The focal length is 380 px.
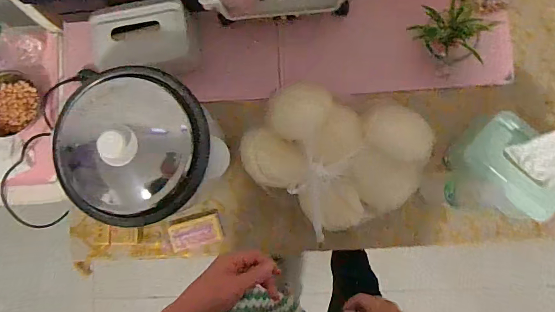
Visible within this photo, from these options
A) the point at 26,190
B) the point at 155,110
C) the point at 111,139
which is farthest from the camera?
the point at 26,190

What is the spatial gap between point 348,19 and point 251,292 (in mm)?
533

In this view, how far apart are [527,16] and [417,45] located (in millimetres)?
222

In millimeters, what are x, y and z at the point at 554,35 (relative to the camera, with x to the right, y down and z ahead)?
(525, -229, 720)

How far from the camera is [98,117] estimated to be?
583 mm

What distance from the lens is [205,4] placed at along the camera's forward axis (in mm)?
656

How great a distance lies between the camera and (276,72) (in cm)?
74.4

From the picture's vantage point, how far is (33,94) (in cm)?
80.2

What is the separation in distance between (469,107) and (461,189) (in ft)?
0.497

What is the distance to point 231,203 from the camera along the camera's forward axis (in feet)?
2.362

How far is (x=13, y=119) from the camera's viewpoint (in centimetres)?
78.2

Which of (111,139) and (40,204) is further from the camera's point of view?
(40,204)

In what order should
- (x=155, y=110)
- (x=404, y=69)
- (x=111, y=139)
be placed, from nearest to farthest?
(x=111, y=139), (x=155, y=110), (x=404, y=69)

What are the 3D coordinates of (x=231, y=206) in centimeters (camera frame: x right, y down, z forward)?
(-8.7, 9.5, 72.0)

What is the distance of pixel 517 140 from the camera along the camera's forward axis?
619 millimetres

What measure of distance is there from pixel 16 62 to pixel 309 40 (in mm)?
603

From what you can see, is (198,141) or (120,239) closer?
(198,141)

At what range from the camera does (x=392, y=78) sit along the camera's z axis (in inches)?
27.75

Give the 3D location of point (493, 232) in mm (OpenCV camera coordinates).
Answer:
(407, 143, 715)

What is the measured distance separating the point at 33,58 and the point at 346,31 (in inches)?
25.34

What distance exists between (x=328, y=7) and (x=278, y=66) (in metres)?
0.144

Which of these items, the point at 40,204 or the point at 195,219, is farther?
the point at 40,204

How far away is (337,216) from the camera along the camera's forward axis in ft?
2.173
